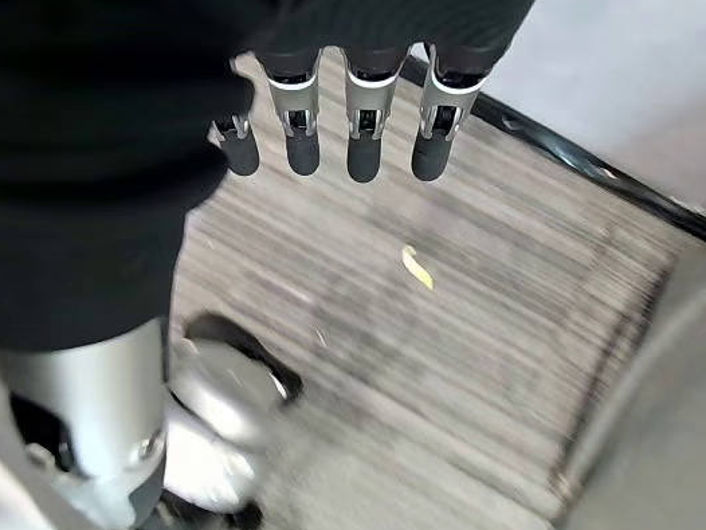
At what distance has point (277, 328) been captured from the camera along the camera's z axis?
1.990 ft

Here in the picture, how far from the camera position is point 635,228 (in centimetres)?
65.3

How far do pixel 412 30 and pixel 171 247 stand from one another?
0.208 feet

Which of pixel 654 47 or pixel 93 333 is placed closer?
pixel 93 333

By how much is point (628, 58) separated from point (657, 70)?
0.032 m

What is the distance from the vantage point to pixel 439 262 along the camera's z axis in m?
0.632

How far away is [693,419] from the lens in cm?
51.2

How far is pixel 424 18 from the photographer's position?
83mm

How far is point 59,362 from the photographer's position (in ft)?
0.222

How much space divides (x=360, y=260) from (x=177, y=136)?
566 millimetres

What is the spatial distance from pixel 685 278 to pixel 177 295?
73.4 centimetres

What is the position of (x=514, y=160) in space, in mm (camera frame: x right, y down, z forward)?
(242, -157, 658)

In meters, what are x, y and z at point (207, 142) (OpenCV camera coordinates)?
(-0.025, -0.021, 0.071)

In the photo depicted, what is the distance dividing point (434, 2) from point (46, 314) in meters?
0.085

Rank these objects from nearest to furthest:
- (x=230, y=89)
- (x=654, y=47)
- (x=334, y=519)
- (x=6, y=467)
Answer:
1. (x=230, y=89)
2. (x=6, y=467)
3. (x=654, y=47)
4. (x=334, y=519)

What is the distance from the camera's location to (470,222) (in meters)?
0.643

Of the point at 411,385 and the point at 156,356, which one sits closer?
the point at 156,356

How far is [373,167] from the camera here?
0.195m

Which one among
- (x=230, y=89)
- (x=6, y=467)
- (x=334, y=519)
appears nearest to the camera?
(x=230, y=89)

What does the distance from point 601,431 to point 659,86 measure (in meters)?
0.444

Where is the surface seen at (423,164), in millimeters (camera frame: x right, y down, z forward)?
(28, -41, 174)

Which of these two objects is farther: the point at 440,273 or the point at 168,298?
the point at 440,273

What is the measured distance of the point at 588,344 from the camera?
626 mm
